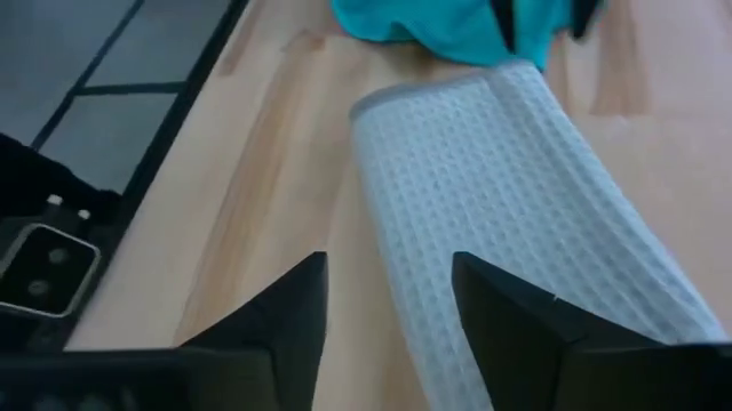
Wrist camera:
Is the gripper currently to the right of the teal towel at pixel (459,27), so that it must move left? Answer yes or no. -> No.
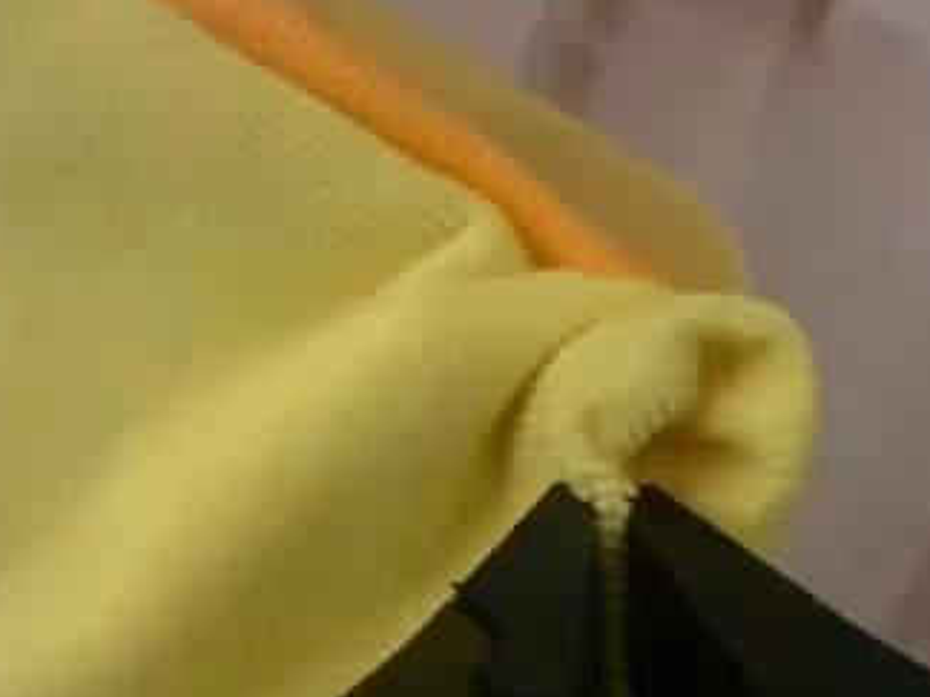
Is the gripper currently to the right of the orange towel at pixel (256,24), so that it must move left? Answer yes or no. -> Yes.
